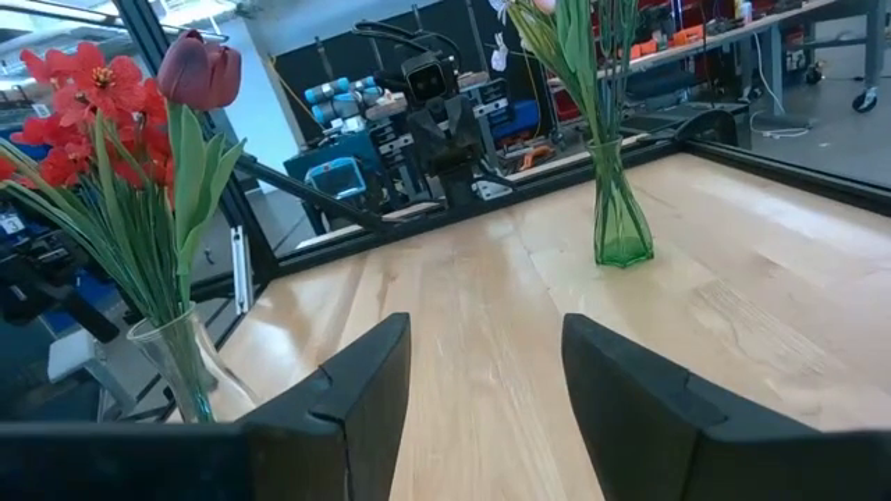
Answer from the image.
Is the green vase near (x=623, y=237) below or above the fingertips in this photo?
above
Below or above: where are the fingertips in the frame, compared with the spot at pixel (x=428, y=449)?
above
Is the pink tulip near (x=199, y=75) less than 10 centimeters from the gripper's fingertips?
no
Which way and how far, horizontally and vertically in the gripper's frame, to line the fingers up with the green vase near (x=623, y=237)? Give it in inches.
7 inches to the right and 4 inches down
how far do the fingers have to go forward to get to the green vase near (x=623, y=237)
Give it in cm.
35 centimeters
